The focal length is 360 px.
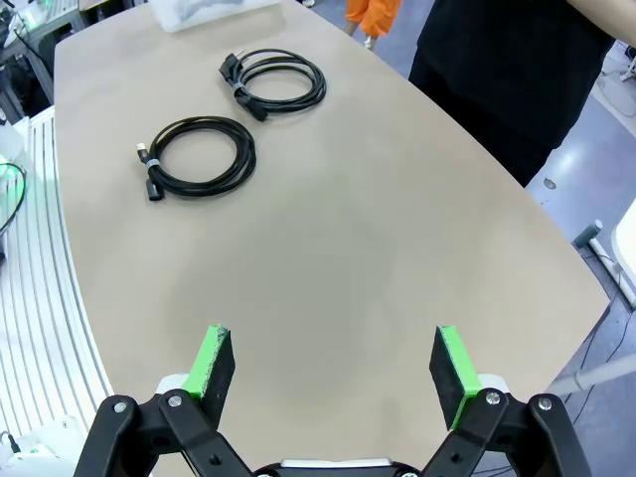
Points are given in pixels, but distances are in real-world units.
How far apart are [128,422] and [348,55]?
0.677m

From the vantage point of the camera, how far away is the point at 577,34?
388mm

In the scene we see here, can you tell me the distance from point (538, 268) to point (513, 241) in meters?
0.050

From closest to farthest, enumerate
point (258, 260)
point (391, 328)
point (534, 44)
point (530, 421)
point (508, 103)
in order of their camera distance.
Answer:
point (530, 421) < point (391, 328) < point (258, 260) < point (534, 44) < point (508, 103)

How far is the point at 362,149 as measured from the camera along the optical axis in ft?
1.608

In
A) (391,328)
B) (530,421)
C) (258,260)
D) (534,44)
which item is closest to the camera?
(530,421)

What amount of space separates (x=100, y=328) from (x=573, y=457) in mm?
427

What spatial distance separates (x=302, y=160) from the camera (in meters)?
0.476

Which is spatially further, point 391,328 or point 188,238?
point 188,238

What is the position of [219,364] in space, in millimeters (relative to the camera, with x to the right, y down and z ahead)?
(-35, 40, 116)

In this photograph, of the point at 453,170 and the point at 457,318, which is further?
the point at 453,170

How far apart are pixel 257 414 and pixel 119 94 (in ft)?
1.897

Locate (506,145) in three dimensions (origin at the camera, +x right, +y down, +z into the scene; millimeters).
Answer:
(361, -196, 620)

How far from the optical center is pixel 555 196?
163.9 centimetres

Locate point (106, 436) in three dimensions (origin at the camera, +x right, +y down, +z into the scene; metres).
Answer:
(-0.056, 0.050, 0.073)

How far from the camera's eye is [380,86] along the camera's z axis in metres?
0.567

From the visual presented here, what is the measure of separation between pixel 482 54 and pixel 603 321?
4.923 feet

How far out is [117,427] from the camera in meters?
0.077

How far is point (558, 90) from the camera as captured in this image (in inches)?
18.83

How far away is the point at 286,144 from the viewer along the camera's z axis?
1.605 ft

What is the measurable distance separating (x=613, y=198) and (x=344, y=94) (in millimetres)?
2081

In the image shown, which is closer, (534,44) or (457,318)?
(457,318)

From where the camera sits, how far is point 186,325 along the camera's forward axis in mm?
360
